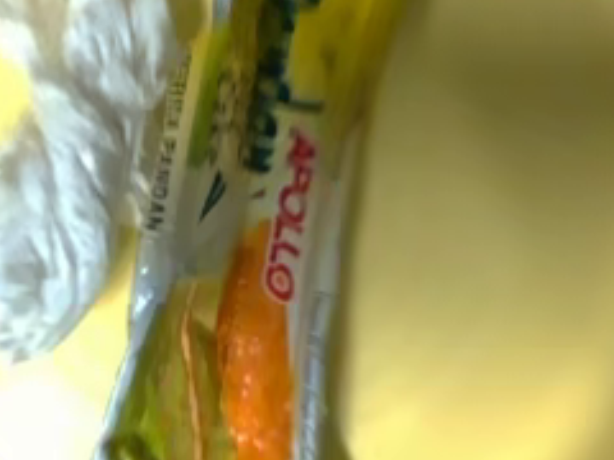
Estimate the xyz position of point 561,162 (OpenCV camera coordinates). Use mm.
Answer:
(48, -13, 162)

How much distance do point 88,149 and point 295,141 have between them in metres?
0.039

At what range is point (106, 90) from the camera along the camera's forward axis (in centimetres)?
14.9

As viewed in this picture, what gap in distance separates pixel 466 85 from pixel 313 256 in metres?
0.044

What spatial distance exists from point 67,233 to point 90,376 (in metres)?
0.040

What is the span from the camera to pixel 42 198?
14.3 centimetres

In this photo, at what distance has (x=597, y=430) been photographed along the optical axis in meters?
0.160

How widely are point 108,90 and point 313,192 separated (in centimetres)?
4.3

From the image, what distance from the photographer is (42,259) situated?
0.144m

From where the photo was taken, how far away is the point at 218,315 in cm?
15.7

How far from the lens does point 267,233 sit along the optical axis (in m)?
0.157

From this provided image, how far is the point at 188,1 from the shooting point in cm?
15.7

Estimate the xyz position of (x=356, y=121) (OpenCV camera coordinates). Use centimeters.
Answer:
(0.9, -2.1, 16.3)

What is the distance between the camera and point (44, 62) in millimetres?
150

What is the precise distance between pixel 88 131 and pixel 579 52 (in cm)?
9.2

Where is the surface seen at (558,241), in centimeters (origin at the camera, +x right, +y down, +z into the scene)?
(4.8, 0.2, 16.3)

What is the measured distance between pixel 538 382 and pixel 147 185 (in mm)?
84

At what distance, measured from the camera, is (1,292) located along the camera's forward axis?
0.144 m
